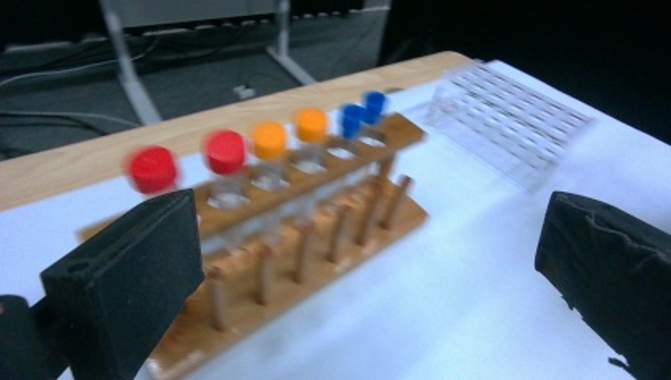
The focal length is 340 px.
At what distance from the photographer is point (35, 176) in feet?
1.07

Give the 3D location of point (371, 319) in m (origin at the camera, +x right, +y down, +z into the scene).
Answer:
(0.026, 0.094, 0.252)

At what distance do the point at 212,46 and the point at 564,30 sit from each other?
5.369 feet

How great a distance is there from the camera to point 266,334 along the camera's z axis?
234 mm

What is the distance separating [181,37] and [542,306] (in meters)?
2.14

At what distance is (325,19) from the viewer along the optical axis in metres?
2.40

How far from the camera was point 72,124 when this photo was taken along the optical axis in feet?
4.23

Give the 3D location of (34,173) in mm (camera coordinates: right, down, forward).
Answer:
(-293, -17, 331)

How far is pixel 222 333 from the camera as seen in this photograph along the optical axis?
21.6 centimetres

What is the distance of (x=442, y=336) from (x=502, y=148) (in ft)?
0.79

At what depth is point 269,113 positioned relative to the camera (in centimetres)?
45.7

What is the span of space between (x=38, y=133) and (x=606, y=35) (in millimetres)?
1825

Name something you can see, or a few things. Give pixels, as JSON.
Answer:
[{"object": "rack", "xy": [317, 214]}]

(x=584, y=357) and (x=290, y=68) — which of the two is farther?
(x=290, y=68)

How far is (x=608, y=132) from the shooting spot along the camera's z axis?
500mm

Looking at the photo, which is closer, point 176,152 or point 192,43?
point 176,152

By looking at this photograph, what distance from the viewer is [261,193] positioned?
208 mm

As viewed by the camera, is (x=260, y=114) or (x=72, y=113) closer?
(x=260, y=114)
